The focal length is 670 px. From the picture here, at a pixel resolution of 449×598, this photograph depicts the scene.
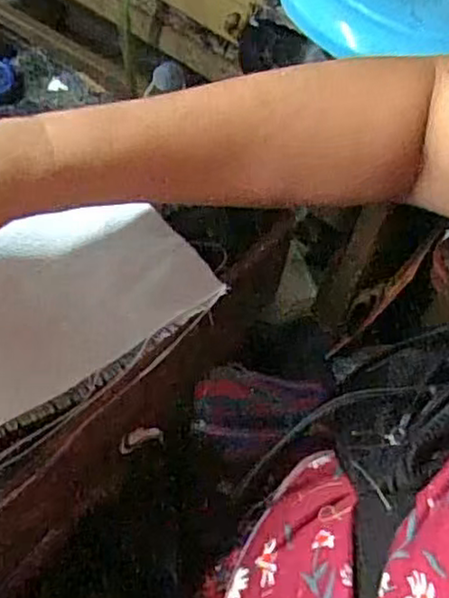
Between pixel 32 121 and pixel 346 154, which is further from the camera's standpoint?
pixel 346 154

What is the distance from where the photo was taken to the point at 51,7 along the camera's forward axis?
4.976ft

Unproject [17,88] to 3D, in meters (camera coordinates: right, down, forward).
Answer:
(-0.133, -0.135, 0.419)

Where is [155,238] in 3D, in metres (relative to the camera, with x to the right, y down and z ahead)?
(-0.036, -0.033, 0.355)

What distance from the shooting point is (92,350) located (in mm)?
317

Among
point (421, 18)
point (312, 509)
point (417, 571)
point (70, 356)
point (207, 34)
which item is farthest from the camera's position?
point (207, 34)

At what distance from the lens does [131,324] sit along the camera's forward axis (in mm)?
325

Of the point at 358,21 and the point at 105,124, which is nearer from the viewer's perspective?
the point at 105,124

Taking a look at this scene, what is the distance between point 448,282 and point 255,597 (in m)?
0.720

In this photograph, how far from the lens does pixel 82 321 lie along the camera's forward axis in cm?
32.3

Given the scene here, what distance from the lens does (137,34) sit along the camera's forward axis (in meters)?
1.057

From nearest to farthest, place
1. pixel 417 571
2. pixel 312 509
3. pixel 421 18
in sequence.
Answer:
1. pixel 417 571
2. pixel 312 509
3. pixel 421 18

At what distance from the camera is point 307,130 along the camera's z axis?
31.1cm

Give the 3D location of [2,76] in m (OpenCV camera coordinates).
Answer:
(-0.145, -0.145, 0.422)

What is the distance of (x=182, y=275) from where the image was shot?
1.128ft

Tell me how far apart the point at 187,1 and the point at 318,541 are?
2.769 feet

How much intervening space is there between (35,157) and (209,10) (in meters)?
0.780

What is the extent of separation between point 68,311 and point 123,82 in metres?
0.949

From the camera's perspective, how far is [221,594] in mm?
351

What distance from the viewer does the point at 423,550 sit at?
28.0 centimetres

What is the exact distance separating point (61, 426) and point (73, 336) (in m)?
0.042

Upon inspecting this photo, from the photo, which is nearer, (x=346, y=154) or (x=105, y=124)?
(x=105, y=124)

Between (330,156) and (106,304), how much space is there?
0.131m
